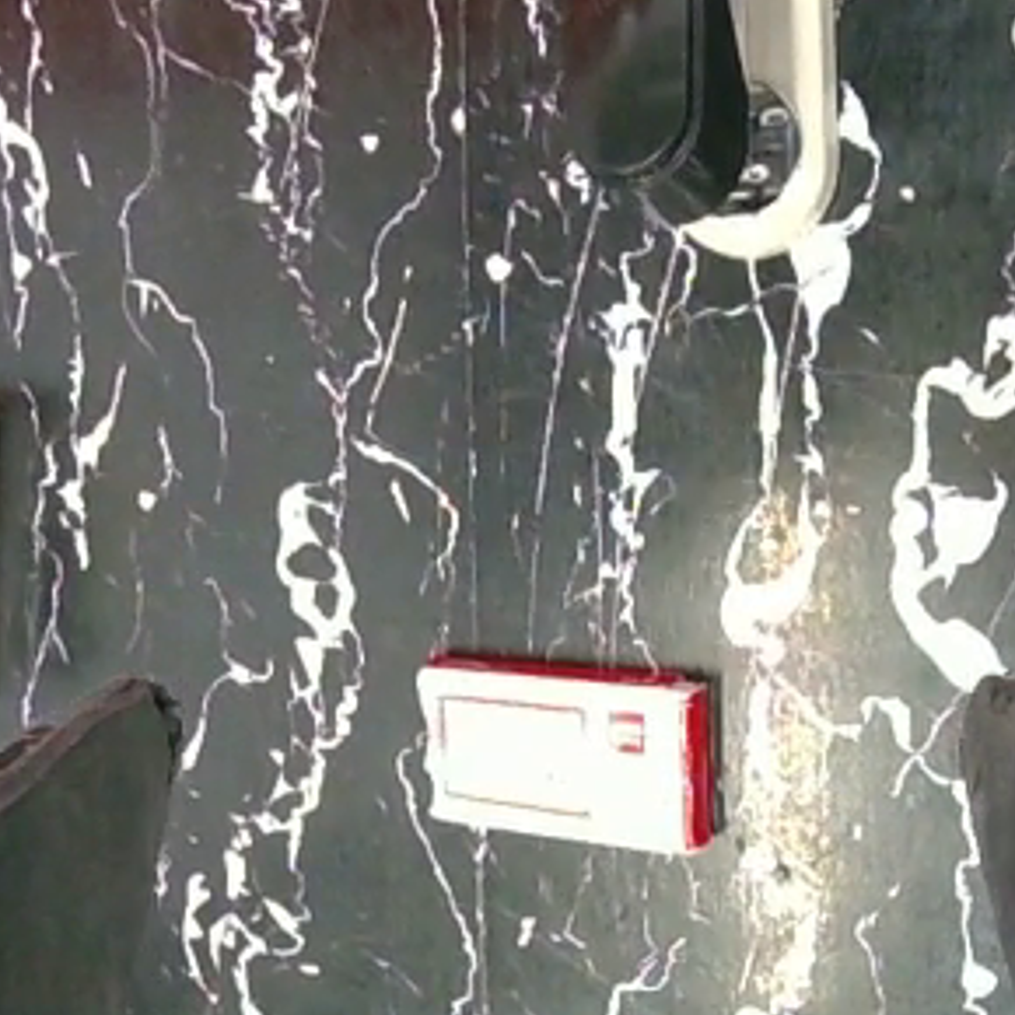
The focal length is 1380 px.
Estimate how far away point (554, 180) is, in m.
0.32
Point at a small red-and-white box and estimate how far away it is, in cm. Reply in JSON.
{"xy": [540, 747], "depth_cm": 32.6}
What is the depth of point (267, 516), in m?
0.37
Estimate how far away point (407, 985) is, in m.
0.37
